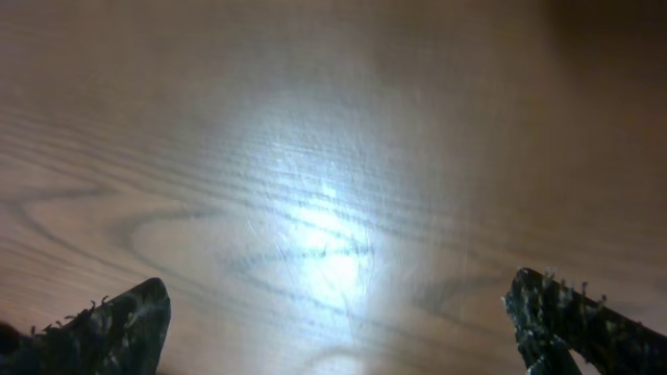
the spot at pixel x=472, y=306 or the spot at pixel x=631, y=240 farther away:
the spot at pixel x=472, y=306
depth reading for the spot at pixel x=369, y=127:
0.19m
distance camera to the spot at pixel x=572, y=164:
0.18m
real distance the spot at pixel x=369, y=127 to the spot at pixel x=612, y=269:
0.17m
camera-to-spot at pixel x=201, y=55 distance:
0.19m
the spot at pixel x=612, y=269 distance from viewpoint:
0.20m
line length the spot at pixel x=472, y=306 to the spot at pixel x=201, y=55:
0.23m
